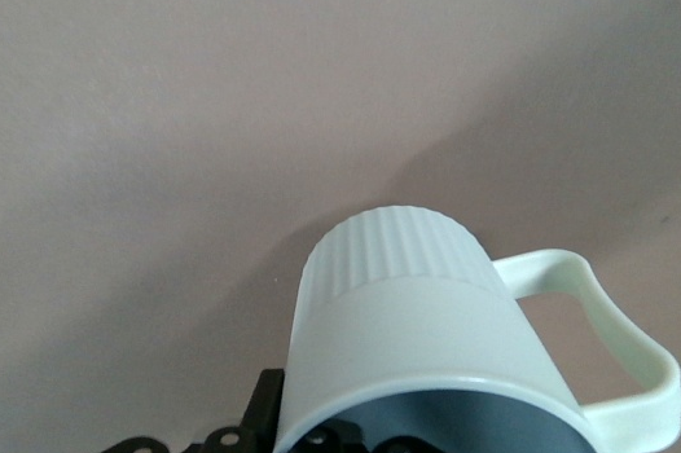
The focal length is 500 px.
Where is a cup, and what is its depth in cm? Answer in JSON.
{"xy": [414, 343], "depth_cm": 12.1}
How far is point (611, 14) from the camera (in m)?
0.218
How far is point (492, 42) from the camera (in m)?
0.223
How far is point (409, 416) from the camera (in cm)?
19.3
